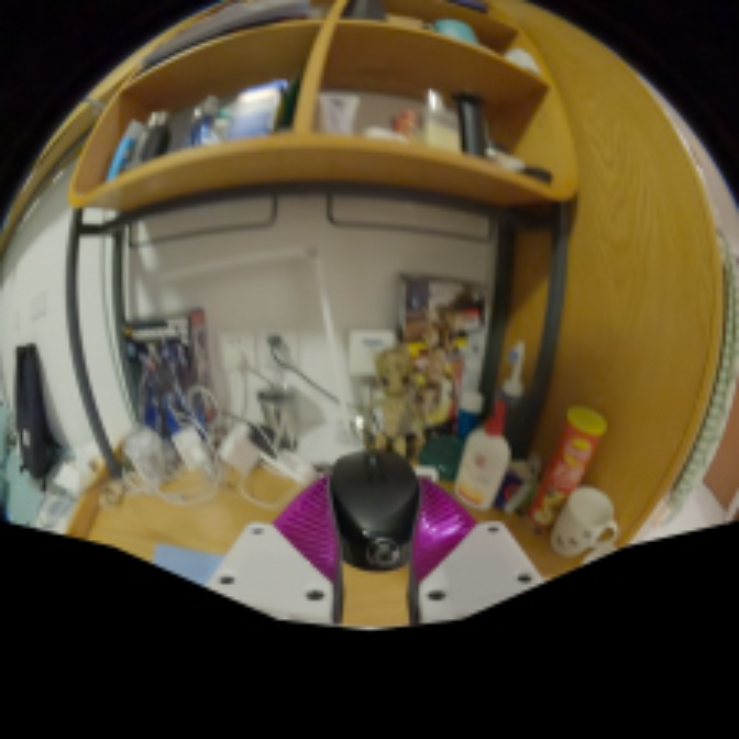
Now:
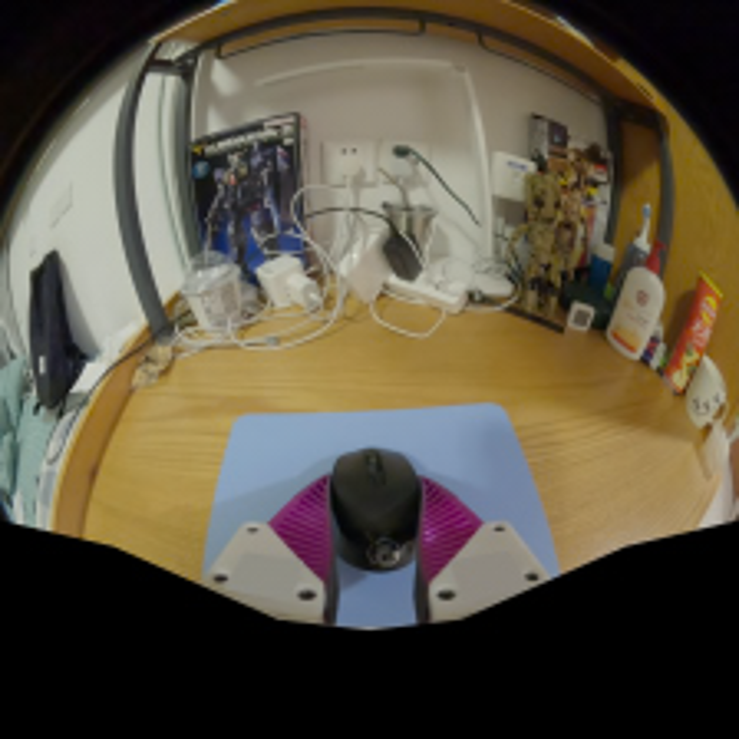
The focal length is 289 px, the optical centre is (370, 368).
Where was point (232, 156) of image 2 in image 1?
[150, 345]
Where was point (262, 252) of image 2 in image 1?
[177, 423]
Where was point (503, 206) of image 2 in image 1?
[368, 376]
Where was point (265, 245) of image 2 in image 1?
[179, 419]
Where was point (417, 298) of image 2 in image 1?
[280, 471]
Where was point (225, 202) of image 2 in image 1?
[149, 382]
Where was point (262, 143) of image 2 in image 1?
[167, 339]
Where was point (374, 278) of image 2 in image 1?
[246, 458]
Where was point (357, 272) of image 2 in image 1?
[233, 455]
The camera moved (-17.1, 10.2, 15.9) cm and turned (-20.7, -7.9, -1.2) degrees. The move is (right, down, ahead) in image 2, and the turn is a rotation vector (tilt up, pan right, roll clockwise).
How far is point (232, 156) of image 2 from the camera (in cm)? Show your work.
Same point in image 1: (150, 345)
Lens distortion: too large to triangulate
Depth ≈ 31.0 cm
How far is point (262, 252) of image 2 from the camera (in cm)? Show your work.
Same point in image 1: (177, 423)
Lens distortion: too large to triangulate
Depth ≈ 42.7 cm
